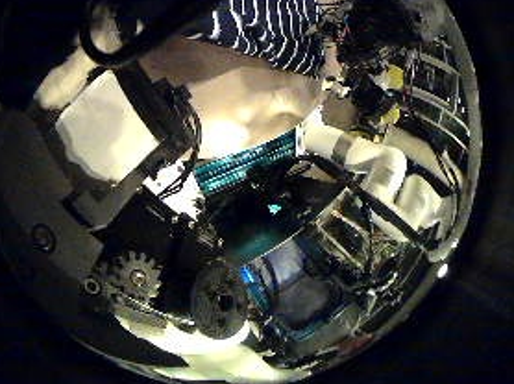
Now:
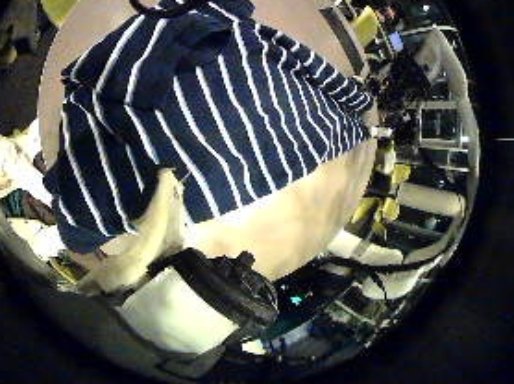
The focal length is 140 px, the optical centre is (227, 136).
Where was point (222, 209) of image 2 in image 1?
moved
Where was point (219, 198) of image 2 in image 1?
moved
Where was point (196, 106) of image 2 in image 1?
out of view
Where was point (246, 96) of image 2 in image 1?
out of view
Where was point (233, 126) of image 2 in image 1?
out of view
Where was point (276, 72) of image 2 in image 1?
out of view
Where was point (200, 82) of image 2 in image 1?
out of view
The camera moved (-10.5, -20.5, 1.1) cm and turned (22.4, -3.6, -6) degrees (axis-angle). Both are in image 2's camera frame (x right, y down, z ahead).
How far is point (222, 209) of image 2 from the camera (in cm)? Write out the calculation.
Match in image 1: it moved, so can't triangulate
Depth ≈ 15.0 cm
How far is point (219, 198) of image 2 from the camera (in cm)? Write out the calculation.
Match in image 1: it moved, so can't triangulate
Depth ≈ 14.7 cm
